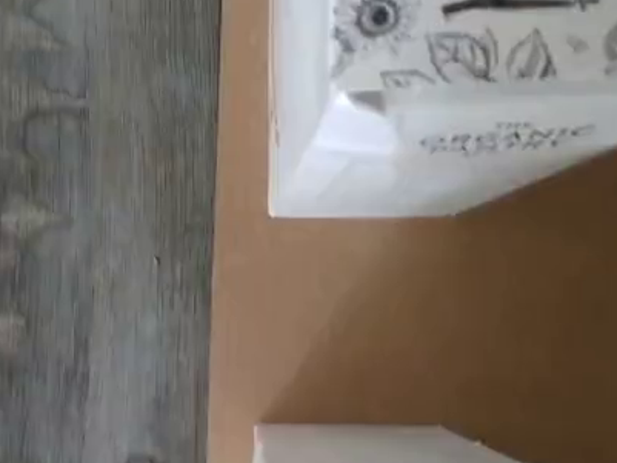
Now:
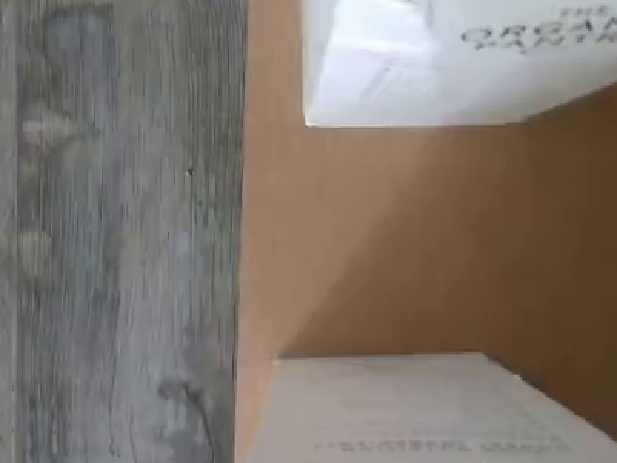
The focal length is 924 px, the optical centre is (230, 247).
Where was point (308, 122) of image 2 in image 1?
[271, 213]
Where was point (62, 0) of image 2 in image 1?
[41, 103]
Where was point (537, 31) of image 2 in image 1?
[478, 139]
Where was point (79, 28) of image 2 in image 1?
[57, 128]
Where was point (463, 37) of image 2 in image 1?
[422, 142]
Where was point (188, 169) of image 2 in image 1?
[155, 256]
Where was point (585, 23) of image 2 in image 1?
[514, 134]
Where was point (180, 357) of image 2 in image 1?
[146, 432]
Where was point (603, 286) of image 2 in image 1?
[531, 360]
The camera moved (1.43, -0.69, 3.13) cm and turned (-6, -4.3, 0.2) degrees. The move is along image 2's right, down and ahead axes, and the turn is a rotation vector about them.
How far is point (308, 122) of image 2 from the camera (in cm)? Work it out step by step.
Same point in image 1: (271, 213)
Lens distortion: small
With the camera's turn undone = (271, 213) rotated by (6, 4.3, -0.2) degrees = (341, 115)
Parallax in x = 341 - 308 = 33 px
Pixels from centre = 341 - 230 = 111 px
Depth = (focal length * move right - pixels from centre * move ahead) / parallax = (924 * 1.43 - 111 * 3.13) / 33 = (1321.32 - 347.43) / 33 = 973.89 / 33 = 29.5 cm
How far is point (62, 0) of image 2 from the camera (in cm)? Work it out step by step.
Same point in image 1: (41, 103)
Lens distortion: small
With the camera's turn undone = (41, 103) rotated by (6, 4.3, -0.2) degrees = (108, 5)
Parallax in x = 108 - 62 = 46 px
Pixels from centre = 108 - 230 = -122 px
Depth = (focal length * move right - pixels from centre * move ahead) / parallax = (924 * 1.43 - (-122) * 3.13) / 46 = (1321.32 - (-381.86)) / 46 = 1703.18 / 46 = 37.0 cm
